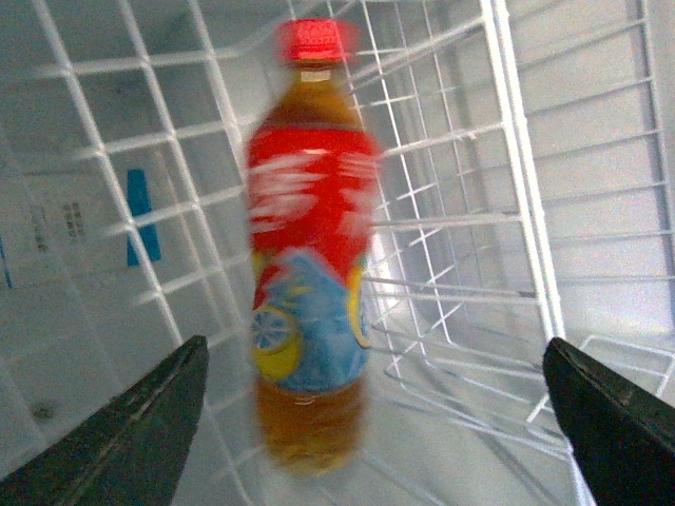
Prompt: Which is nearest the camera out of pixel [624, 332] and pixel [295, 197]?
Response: The closer one is pixel [295, 197].

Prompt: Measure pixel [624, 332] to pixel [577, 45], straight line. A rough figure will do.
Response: Looks like 25 cm.

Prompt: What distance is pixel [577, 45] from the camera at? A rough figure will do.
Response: Pixel [577, 45] sits about 34 cm away.

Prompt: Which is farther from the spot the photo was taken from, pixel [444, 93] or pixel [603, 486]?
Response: Pixel [444, 93], I'd say.

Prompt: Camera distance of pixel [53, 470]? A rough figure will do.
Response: Roughly 6 cm.

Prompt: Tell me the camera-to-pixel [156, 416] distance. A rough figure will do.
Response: Somewhere near 8 cm.

